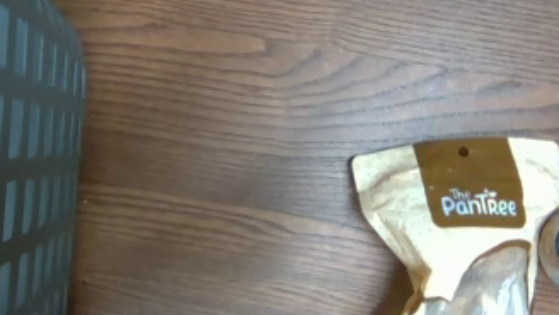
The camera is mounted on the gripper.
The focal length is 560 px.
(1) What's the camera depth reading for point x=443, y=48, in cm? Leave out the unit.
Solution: 41.2
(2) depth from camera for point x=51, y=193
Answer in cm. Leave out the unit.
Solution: 31.3
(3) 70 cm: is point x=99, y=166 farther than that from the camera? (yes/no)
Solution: no
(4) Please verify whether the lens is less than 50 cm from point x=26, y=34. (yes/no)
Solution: yes
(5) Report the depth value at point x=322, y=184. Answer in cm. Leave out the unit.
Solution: 40.8
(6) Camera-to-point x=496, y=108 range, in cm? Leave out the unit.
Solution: 41.2
